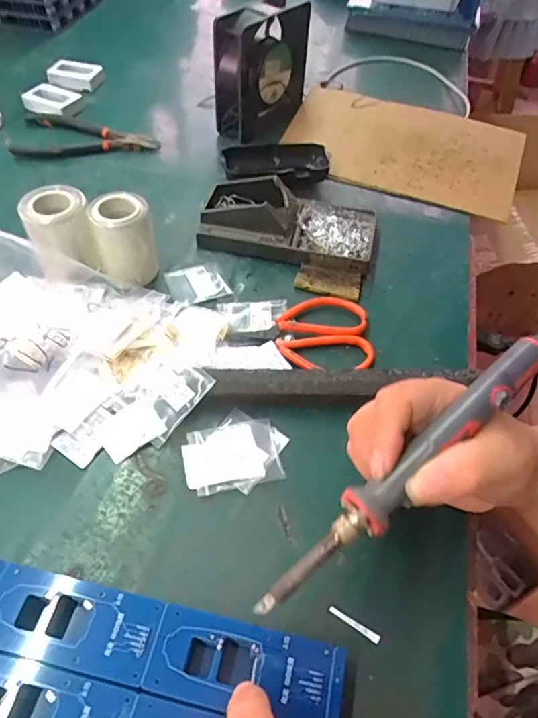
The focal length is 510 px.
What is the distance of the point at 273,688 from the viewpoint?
250 mm

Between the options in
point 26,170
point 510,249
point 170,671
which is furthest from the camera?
point 510,249

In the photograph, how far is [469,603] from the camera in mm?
298

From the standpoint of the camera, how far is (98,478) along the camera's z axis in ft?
1.085

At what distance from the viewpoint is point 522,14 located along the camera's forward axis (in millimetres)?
1528

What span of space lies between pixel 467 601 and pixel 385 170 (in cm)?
43.2

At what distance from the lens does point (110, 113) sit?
0.625 m

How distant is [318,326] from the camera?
40.8 cm

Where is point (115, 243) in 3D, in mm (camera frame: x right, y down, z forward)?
(-123, -92, 407)

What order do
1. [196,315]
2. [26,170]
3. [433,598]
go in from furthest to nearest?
1. [26,170]
2. [196,315]
3. [433,598]

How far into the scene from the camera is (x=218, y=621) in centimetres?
26.7

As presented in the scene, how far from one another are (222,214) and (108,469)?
0.246 metres

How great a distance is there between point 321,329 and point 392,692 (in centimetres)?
24.4

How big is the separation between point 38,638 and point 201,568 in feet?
0.295

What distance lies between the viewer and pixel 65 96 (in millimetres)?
610

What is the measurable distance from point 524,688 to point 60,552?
32.9 centimetres

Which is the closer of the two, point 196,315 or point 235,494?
point 235,494

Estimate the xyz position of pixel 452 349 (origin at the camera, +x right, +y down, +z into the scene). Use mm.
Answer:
(148, -8, 411)

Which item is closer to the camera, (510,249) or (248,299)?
(248,299)

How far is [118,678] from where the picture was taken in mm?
250

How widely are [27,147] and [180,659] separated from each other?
0.531 meters

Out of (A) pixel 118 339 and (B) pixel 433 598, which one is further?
(A) pixel 118 339

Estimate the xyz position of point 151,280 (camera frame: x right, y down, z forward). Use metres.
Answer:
(-0.103, -0.069, 0.444)
